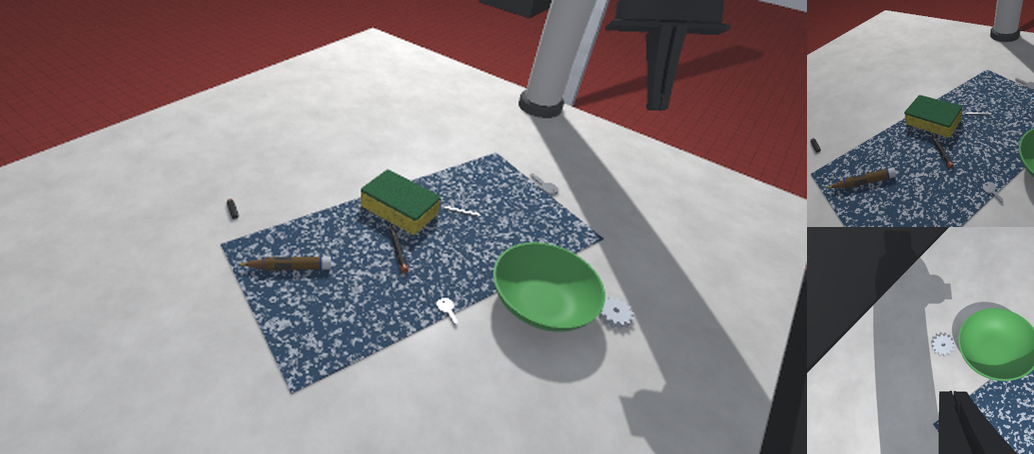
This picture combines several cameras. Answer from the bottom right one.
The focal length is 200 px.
does the gripper need to shift right to line up with the bowl
A. Yes B. No
Answer: A
How far is it, along the gripper's heading, from the fingertips to the gear?
A. 31 millimetres B. 122 millimetres C. 241 millimetres D. 62 millimetres
Answer: C
How far ahead along the tool axis is the bowl from the TCP?
A. 126 millimetres B. 245 millimetres
Answer: B
